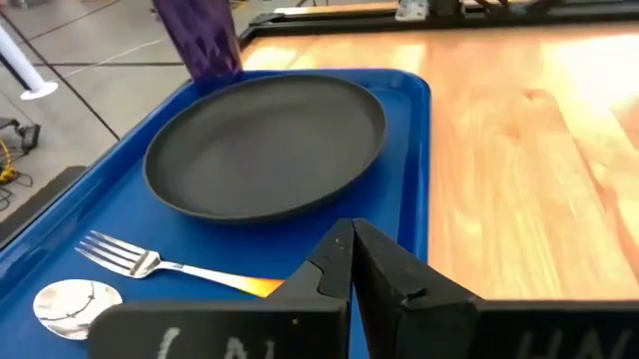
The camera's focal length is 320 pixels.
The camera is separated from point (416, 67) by 48.2 cm.
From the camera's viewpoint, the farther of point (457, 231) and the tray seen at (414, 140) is the tray seen at (414, 140).
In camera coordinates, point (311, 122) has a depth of 39.1 cm.
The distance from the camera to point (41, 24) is 437.3 cm.
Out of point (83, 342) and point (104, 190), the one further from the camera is point (104, 190).
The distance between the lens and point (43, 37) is 418.7 cm.
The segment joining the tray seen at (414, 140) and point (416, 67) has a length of 19.7 cm.
